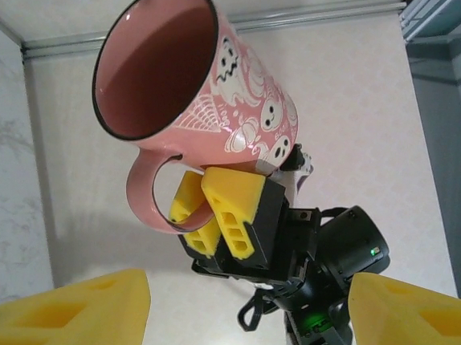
If you rotated this photo by 180 degrees, would the pink mug be the lower of the two, compared with the handle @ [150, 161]?
=> yes
Were the photo reflected across its horizontal midline, where would the handle end up, right or left?
=> left
If I push the handle from its right side, will it move away from the centre or toward the centre of the photo?
=> away from the centre
